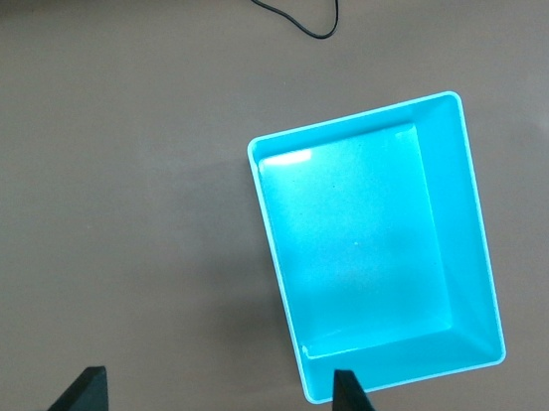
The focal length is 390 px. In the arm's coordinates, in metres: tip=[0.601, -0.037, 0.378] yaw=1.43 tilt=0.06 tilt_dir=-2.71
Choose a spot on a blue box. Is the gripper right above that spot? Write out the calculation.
Blue box: at (369, 198)
Spot straight below the gripper: (247, 264)
Error right in the image ≈ 0.168 m
Error up in the image ≈ 0.090 m
Image right, in the arm's axes = (cos(yaw), sin(yaw)) = (cos(1.43), sin(1.43)) = (0.140, 0.990)
Image up, in the arm's axes = (-sin(yaw), cos(yaw)) = (-0.990, 0.140)
Move = error right × image right + error up × image up = 0.168 × (0.140, 0.990) + 0.090 × (-0.990, 0.140) = (-0.066, 0.179) m
Goal = tip + move = (0.601, -0.037) + (-0.066, 0.179) = (0.535, 0.142) m
Length of the move = √((-0.066)² + 0.179²) = 0.191 m
Lined up (within 0.02 m)? 0.191 ≥ 0.02, so no
